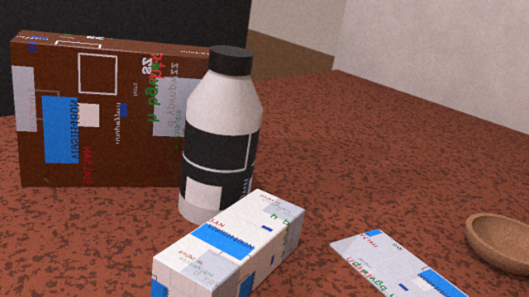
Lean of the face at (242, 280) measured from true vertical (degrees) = 0
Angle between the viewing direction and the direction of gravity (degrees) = 66
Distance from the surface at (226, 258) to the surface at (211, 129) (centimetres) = 9.0
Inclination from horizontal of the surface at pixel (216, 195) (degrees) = 90
